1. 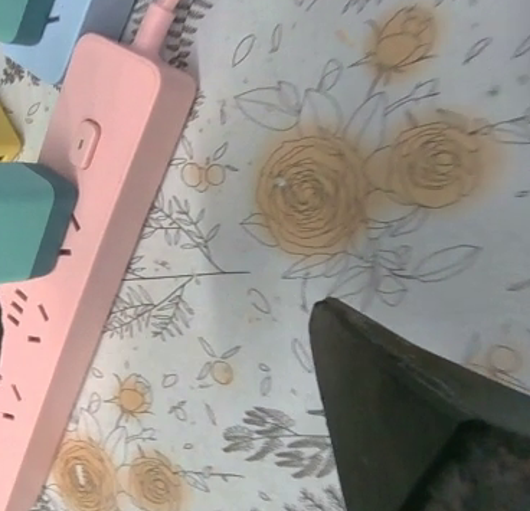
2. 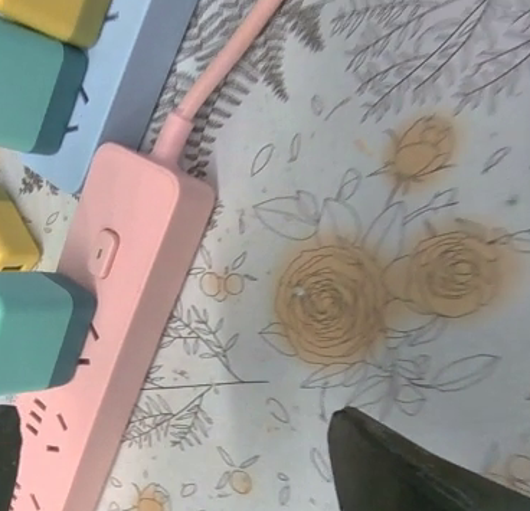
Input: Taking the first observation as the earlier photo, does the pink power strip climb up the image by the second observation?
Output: no
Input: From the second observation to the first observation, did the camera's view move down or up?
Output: down
